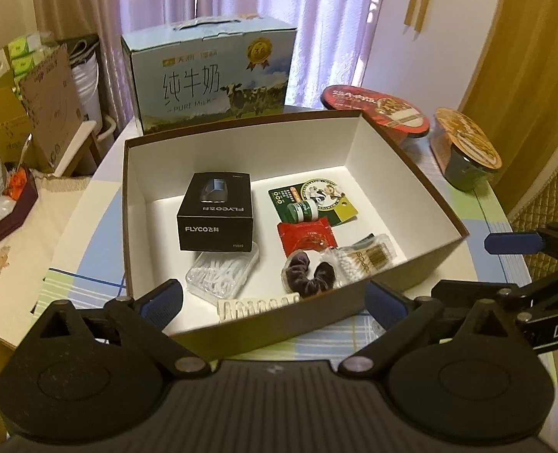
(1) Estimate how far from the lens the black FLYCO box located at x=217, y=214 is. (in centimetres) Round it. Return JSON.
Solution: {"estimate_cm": 29}
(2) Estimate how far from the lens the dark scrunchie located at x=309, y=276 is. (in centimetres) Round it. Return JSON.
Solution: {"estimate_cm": 34}
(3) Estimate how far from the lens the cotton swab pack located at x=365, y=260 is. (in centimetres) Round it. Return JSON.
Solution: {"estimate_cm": 34}
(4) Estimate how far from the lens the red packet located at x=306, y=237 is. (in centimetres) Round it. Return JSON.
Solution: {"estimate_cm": 35}
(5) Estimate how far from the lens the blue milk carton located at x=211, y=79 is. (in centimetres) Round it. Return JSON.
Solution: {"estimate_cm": 38}
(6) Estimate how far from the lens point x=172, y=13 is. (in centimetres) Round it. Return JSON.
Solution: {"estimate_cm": 97}
